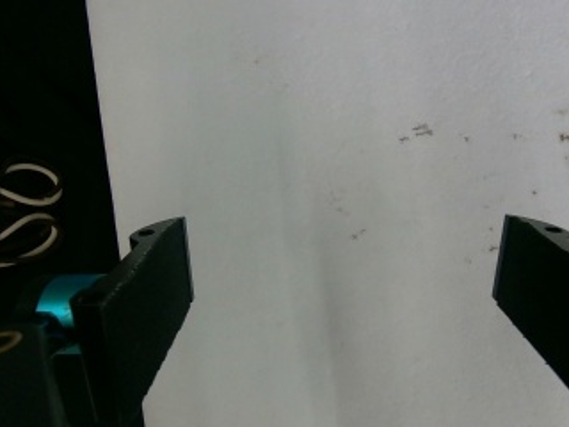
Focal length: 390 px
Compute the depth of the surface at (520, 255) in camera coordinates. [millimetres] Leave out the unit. 90
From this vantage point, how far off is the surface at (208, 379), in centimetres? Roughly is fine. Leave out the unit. 19
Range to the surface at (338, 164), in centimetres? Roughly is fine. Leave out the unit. 19
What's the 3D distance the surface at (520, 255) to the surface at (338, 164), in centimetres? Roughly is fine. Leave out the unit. 11
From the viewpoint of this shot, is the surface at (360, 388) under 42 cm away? yes
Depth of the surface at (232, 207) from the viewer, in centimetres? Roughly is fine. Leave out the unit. 20
